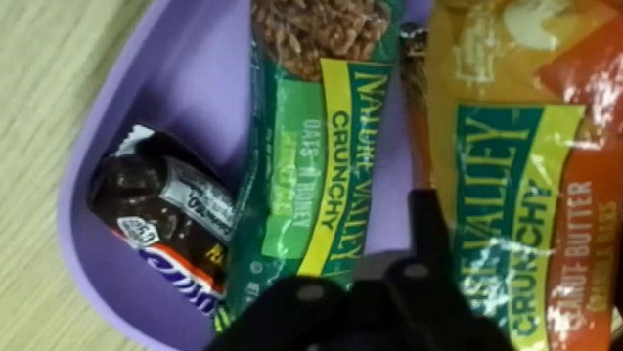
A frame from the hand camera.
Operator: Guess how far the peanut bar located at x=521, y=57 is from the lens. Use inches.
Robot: Roughly 5.2 inches.
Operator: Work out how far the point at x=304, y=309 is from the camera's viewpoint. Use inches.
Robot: The point at x=304, y=309 sits about 4.6 inches away.
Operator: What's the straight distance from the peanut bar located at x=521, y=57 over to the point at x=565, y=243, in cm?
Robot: The distance is about 3.9 centimeters.
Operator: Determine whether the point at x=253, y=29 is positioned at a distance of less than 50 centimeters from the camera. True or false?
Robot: True.
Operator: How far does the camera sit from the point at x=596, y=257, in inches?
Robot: It's 5.6 inches away.
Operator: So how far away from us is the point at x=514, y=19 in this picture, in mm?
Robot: Approximately 131 millimeters.
